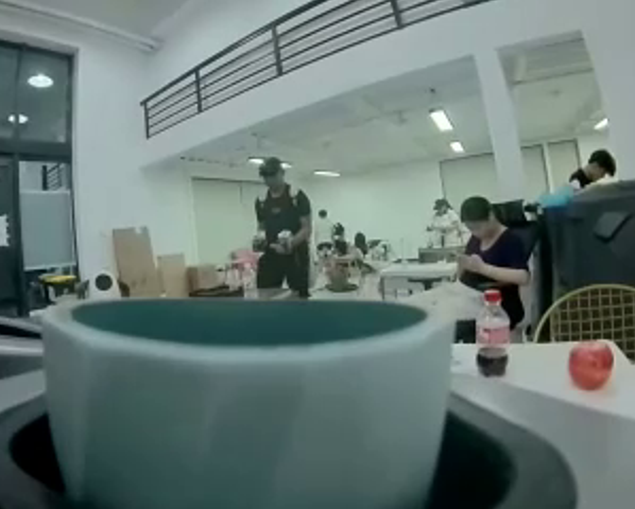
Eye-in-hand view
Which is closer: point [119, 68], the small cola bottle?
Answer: the small cola bottle
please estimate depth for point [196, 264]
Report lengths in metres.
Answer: around 6.14 metres
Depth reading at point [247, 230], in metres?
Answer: around 7.44 metres
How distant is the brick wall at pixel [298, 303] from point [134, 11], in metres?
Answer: This image doesn't seem to have a brick wall in it.
